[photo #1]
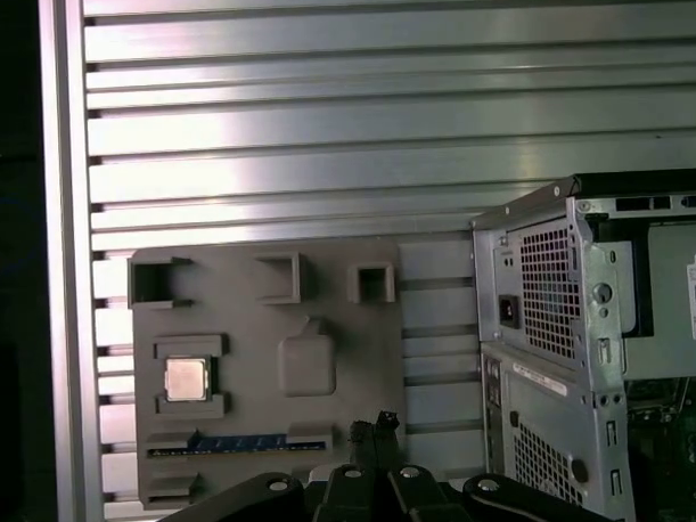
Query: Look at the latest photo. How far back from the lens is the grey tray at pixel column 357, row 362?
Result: Approx. 37.0 cm.
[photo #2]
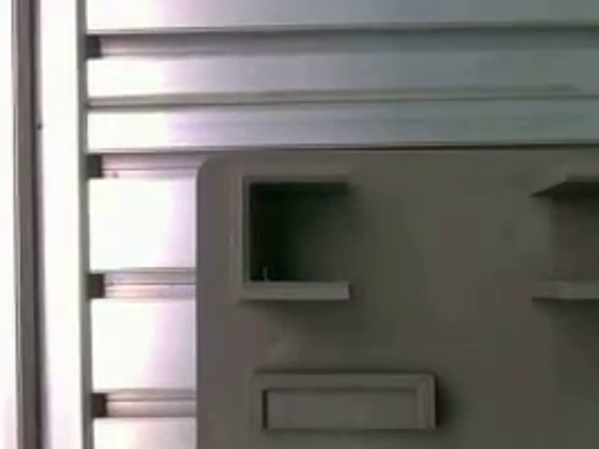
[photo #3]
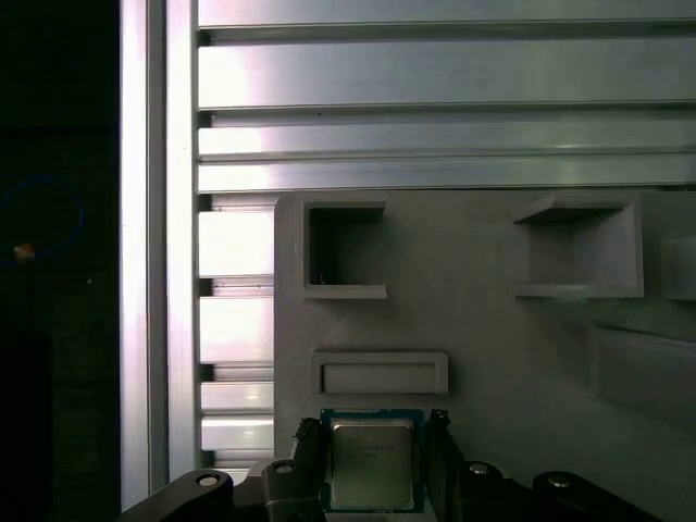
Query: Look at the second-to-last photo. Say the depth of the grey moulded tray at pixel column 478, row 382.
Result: Approx. 28.7 cm.
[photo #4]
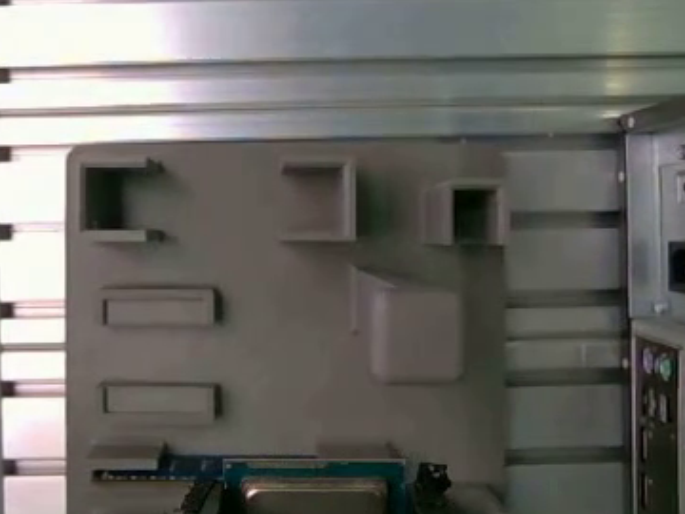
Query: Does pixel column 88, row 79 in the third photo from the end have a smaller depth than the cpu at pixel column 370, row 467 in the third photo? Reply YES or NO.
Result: NO.
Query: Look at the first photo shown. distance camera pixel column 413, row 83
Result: Approx. 38.7 cm.
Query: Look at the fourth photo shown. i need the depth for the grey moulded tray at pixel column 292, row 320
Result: Approx. 37.8 cm.
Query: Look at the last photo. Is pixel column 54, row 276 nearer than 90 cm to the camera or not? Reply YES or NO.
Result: YES.
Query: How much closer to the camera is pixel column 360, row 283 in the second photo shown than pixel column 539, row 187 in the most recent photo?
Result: 10.4 cm.
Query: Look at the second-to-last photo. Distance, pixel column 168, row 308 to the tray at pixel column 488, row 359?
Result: Approx. 14.9 cm.
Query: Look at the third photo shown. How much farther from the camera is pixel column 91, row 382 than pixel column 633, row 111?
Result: Approx. 84.1 cm.
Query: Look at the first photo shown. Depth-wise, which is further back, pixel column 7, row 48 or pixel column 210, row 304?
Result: Pixel column 7, row 48.
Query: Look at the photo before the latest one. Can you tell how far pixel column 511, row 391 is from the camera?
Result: Approx. 19.2 cm.
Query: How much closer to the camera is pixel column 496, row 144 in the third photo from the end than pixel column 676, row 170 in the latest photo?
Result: 6.9 cm.
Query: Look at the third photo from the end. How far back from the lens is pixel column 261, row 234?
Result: Approx. 26.9 cm.
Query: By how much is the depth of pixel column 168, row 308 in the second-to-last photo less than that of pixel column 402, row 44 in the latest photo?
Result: 18.3 cm.
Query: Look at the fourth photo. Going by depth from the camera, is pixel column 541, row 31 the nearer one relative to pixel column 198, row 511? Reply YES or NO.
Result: NO.
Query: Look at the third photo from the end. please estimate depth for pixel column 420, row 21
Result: Approx. 30.2 cm.
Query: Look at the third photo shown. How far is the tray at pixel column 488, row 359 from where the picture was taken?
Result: Approx. 19.2 cm.
